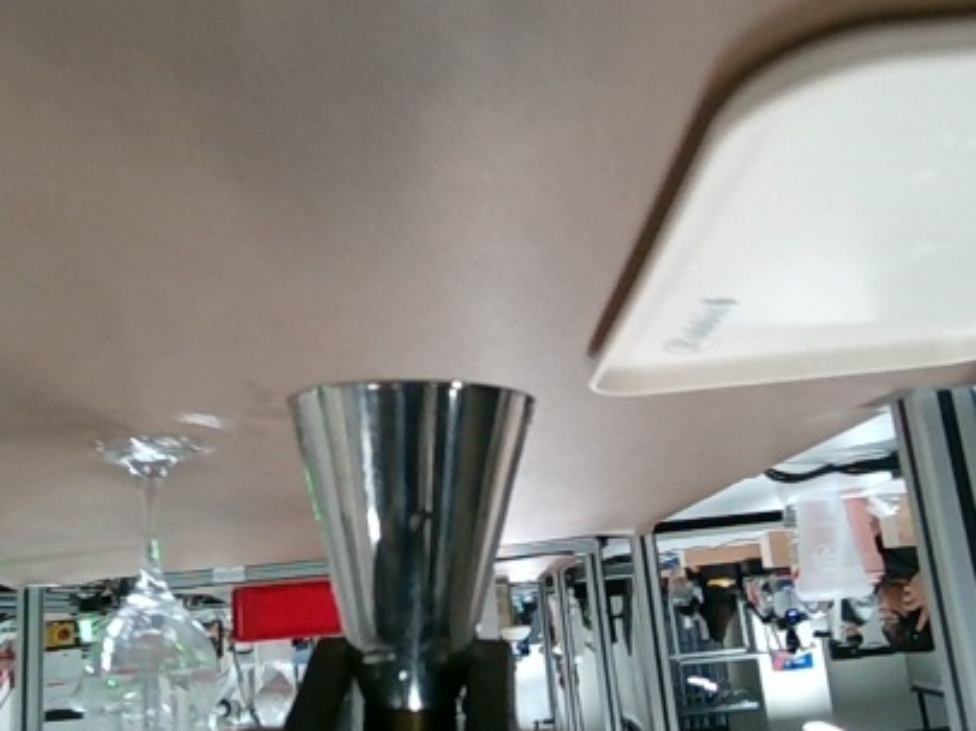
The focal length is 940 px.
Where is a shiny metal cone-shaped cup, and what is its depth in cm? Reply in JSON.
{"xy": [409, 462], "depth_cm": 13.7}
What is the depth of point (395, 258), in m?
0.310
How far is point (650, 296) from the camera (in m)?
0.353
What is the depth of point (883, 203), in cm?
29.3
